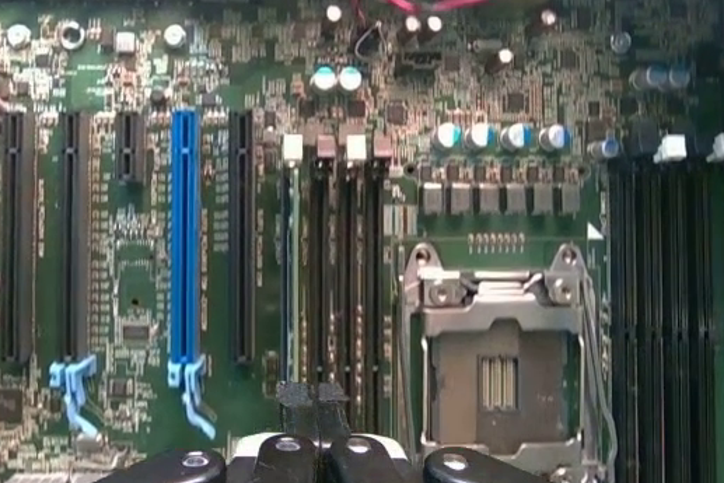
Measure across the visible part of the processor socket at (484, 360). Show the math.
True size ≈ 6.2 cm
Edges: (422, 364), (583, 355)
Size in pixels = √((583 - 422)² + (364 - 355)²) = 161 px
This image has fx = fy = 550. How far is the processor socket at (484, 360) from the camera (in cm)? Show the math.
Depth = focal length · true size / size in pixels = 550 · 6.2 / 161 = 21.2 cm
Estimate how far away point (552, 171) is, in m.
0.210
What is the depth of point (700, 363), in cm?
20.7
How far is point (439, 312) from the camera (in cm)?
19.9
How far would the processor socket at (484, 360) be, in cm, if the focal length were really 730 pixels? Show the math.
Depth = focal length · true size / size in pixels = 730 · 6.2 / 161 = 28.1 cm
